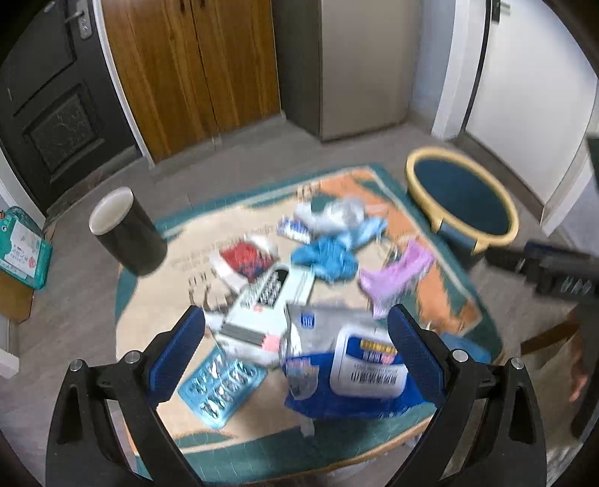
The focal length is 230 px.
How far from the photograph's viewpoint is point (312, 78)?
2.257 feet

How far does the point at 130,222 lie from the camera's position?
0.237 meters

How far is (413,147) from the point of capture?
898 mm

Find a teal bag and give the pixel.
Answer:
[24,247]

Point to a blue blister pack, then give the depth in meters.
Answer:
[220,383], 0.208 meters

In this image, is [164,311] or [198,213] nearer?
[164,311]

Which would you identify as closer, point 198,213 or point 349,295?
point 349,295

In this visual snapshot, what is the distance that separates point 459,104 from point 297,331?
133.1cm

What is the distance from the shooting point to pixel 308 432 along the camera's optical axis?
0.171 meters

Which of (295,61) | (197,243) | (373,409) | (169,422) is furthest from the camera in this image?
(295,61)

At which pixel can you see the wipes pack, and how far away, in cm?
(367,368), 17.1 cm

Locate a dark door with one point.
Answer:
(47, 104)

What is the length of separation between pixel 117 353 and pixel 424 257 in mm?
444

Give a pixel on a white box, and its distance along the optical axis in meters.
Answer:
[269,311], 0.222 meters

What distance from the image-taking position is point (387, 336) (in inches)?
7.85

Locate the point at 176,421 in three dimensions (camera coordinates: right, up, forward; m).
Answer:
(-0.140, -0.204, 0.178)

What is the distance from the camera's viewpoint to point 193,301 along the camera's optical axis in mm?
276

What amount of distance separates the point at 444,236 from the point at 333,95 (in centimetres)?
68.1

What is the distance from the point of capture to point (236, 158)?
0.863 meters

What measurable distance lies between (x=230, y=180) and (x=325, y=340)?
0.726 m

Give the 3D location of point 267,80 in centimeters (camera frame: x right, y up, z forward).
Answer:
(-12.8, 66.2, 77.0)

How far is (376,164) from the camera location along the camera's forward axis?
16.61 inches
